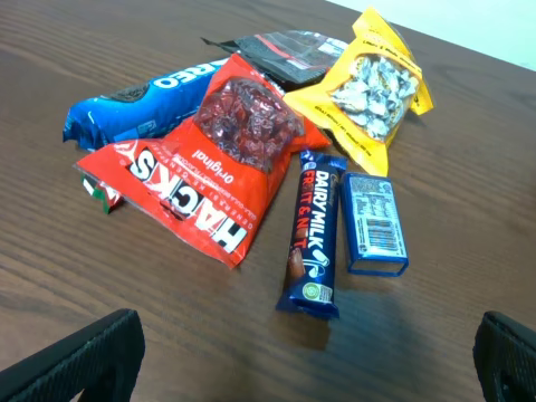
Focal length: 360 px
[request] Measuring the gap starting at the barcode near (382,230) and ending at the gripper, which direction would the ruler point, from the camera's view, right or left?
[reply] left
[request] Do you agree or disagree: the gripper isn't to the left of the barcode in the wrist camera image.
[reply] disagree
